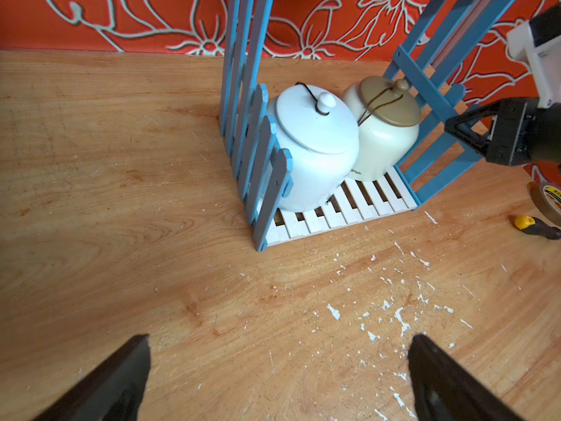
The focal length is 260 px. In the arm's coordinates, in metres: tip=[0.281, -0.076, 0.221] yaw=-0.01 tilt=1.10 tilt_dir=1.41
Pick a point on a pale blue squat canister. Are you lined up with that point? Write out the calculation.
Pale blue squat canister: at (315, 142)
Where the gripper would land, going straight down: (221, 375)
Gap right in the picture ≈ 0.062 m
Gap up in the picture ≈ 0.183 m
Picture right, in the arm's axes = (cos(yaw), sin(yaw)) = (cos(-0.01), sin(-0.01)) = (1.000, -0.010)
Picture up, in the arm's axes = (-sin(yaw), cos(yaw)) = (0.010, 1.000)
Move = gap right × picture right + gap up × picture up = 0.062 × (1.000, -0.010) + 0.183 × (0.010, 1.000) = (0.064, 0.182) m
Goal = tip + move = (0.281, -0.076) + (0.064, 0.182) = (0.345, 0.106) m
Distance to move = √(0.064² + 0.182²) = 0.193 m
Lined up (within 0.02 m)? 0.193 ≥ 0.02, so no
